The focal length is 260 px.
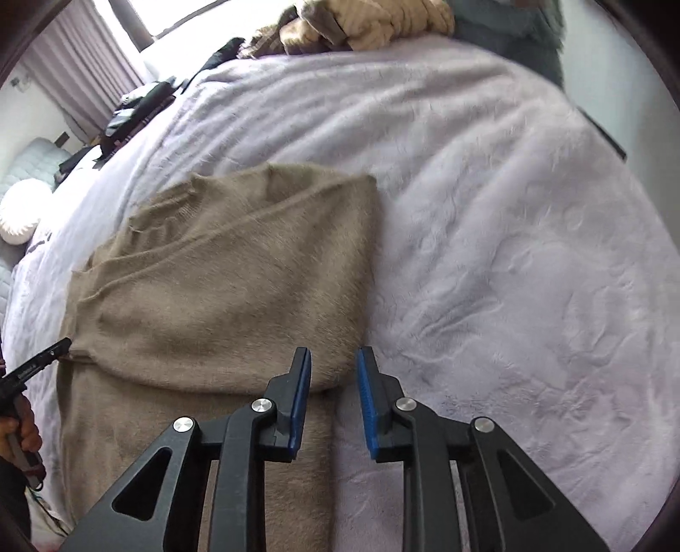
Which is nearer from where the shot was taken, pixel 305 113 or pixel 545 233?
pixel 545 233

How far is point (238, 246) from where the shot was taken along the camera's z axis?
193mm

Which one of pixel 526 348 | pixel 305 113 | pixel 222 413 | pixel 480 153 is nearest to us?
pixel 526 348

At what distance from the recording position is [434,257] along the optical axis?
0.160 meters

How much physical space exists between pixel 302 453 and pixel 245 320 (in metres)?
0.092

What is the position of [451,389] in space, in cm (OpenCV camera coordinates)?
(6.3, 5.3, 12.3)

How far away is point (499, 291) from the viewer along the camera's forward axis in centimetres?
13.4

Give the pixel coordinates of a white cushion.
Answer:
(19, 212)

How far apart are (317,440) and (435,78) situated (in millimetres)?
373

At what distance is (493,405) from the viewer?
0.108 metres

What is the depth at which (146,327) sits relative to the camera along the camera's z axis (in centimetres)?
18.7

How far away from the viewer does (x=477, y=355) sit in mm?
125

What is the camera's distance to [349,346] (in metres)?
0.141

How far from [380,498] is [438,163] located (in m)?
0.244

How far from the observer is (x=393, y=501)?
0.334 ft

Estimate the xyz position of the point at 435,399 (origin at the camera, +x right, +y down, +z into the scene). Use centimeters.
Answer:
(5.4, 5.9, 12.3)

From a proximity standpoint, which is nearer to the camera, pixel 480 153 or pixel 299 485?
pixel 299 485

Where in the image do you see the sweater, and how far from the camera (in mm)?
[238, 288], 179 mm

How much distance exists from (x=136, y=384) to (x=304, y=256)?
18.9cm
